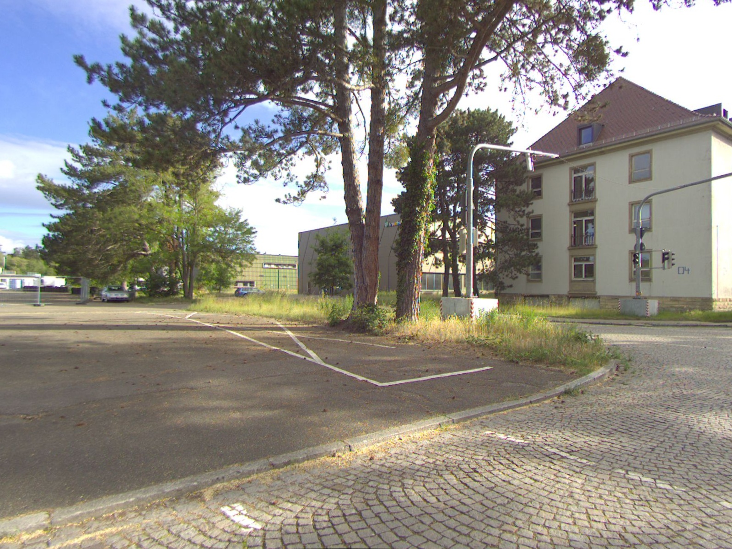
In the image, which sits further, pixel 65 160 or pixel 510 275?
pixel 65 160

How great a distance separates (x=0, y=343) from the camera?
8664 mm

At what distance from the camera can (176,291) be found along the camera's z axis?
152 ft

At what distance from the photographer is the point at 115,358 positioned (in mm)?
7801

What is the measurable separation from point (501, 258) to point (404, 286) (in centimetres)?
2480

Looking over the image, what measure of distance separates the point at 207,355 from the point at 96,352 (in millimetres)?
2088

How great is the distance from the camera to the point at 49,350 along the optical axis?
823 cm

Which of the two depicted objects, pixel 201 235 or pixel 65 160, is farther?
pixel 65 160

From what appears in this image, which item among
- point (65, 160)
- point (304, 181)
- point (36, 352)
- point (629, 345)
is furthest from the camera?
point (65, 160)

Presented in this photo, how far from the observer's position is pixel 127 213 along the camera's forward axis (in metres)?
36.5

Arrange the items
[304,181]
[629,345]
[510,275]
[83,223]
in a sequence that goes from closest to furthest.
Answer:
[629,345] < [304,181] < [510,275] < [83,223]

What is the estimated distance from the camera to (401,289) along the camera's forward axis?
1365 cm

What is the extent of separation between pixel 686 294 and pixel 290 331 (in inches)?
1193

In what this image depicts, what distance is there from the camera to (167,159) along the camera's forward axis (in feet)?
29.7

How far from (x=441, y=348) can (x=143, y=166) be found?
26.5ft

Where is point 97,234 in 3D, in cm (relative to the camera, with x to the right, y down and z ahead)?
(-2648, -379, 4332)

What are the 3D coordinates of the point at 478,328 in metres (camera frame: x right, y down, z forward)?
(3.06, 1.42, 12.41)

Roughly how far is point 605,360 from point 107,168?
4419cm

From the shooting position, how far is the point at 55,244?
3879 centimetres

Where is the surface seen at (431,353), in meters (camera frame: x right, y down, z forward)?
(1.31, 1.55, 9.16)

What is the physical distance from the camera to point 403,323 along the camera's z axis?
12858 millimetres

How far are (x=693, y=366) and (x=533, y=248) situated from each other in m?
32.5

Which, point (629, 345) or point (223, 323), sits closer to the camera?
point (629, 345)
